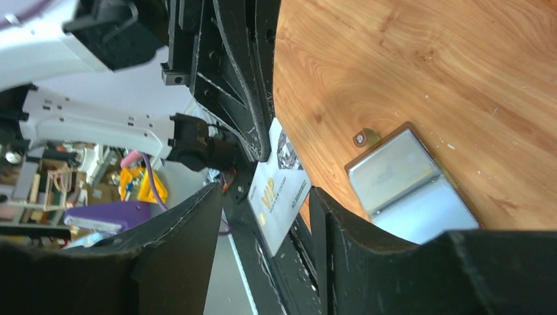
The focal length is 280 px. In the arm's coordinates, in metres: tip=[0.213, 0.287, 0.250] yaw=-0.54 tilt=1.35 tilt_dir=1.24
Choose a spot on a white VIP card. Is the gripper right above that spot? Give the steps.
White VIP card: pixel (281, 185)
Where the gripper would land: (291, 197)
Gap right in the image ≈ -0.010 m
Gap up in the image ≈ 0.009 m
Image right, in the arm's axes = (cos(yaw), sin(yaw)) = (cos(-0.54), sin(-0.54)) = (0.858, -0.514)
Image up, in the arm's axes = (-sin(yaw), cos(yaw)) = (0.514, 0.858)
Move = gap right × image right + gap up × image up = -0.010 × (0.858, -0.514) + 0.009 × (0.514, 0.858) = (-0.004, 0.013) m
New position = tip + move = (0.213, 0.287) + (-0.004, 0.013) = (0.209, 0.300) m
Distance to move = √((-0.004)² + 0.013²) = 0.014 m
Lined up (within 0.02 m)? 0.014 < 0.02, so yes
